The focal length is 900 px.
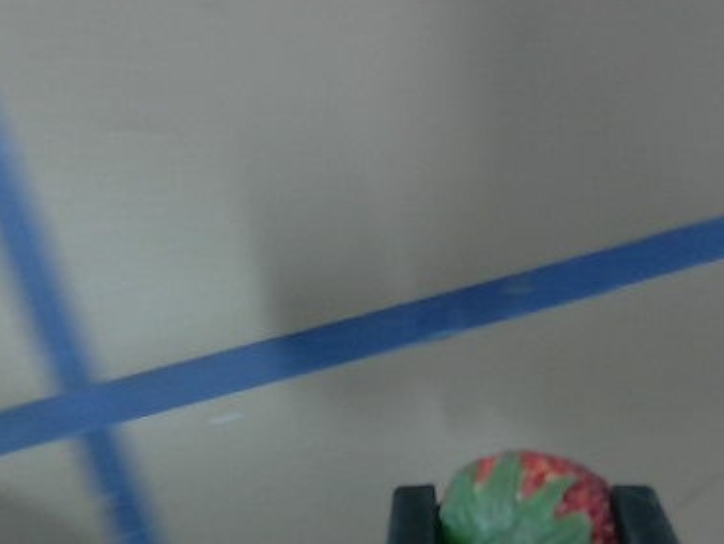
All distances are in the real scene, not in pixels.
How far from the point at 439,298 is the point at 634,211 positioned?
46mm

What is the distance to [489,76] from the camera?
0.599ft

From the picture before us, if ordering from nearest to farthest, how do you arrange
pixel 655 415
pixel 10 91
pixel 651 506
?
pixel 651 506, pixel 10 91, pixel 655 415

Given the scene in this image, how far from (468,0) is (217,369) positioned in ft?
0.291

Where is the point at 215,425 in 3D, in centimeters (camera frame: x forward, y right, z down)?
(18.7, -3.0, 3.1)

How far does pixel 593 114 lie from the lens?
7.34 inches

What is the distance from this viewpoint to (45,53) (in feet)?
0.566

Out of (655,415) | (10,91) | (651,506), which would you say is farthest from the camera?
(655,415)

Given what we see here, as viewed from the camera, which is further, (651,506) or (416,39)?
(416,39)

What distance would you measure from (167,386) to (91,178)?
4.3cm

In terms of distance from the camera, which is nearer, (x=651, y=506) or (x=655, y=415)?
(x=651, y=506)

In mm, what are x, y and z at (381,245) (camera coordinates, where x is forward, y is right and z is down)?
(185, 4, -5)

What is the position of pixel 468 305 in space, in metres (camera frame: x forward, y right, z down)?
(0.189, 0.022, 0.007)

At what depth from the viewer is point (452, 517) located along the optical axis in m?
0.144

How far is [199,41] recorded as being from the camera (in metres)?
0.175

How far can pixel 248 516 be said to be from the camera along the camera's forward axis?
0.191m

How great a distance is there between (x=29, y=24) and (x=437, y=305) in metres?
0.092

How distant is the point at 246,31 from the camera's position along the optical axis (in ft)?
0.577

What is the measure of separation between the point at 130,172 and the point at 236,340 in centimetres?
3.8

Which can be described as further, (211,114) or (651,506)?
(211,114)

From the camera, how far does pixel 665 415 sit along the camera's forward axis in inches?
7.82

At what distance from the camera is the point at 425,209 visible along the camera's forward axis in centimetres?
18.5
